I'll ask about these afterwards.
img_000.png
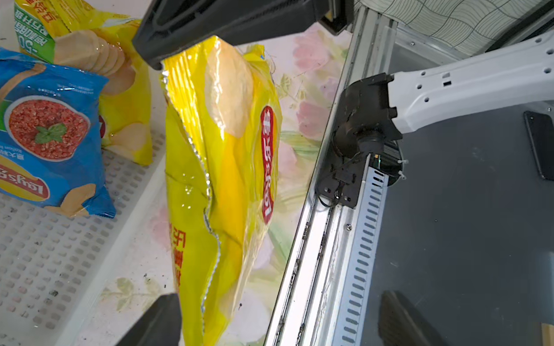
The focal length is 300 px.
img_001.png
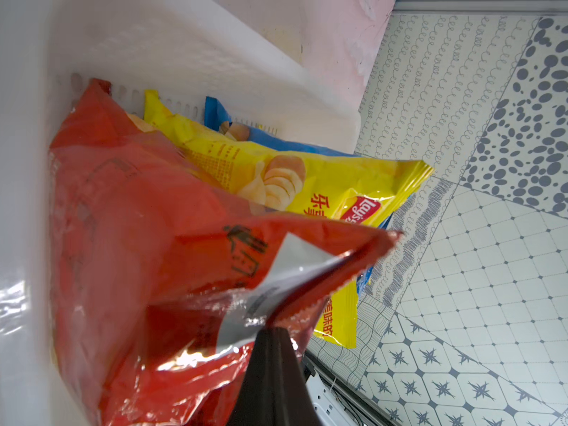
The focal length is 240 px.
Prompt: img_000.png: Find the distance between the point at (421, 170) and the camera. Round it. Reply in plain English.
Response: It's about 54 centimetres away.

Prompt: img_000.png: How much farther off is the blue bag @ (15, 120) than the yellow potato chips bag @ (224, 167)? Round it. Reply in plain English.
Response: About 12 centimetres.

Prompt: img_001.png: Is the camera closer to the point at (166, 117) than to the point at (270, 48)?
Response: Nope

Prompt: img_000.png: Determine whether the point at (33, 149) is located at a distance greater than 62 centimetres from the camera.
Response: Nope

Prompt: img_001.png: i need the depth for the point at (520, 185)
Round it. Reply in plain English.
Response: 52 centimetres.

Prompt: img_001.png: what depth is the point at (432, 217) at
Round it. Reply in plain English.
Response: Depth: 61 centimetres.

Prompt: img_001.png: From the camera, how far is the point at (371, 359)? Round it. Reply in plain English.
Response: The depth is 76 centimetres.

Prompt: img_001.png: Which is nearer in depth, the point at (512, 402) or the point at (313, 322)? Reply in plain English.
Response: The point at (313, 322) sits closer.

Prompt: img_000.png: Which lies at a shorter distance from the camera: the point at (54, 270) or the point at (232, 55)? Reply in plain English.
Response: the point at (232, 55)

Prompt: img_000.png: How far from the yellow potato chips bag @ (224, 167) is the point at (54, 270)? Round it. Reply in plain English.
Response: Around 36 centimetres, point to point.

